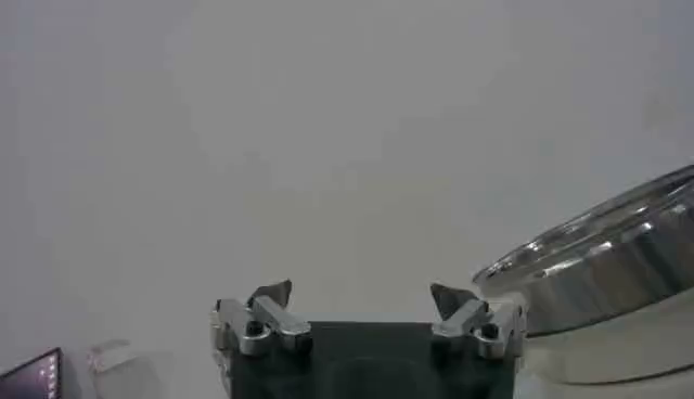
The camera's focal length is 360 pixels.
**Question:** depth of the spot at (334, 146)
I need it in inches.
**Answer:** About 27.8 inches

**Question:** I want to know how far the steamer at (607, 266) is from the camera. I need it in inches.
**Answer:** About 12.8 inches

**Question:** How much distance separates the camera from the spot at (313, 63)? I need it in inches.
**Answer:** About 28.3 inches

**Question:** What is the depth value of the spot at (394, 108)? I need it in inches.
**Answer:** About 28.8 inches

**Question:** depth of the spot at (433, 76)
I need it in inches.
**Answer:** About 29.5 inches

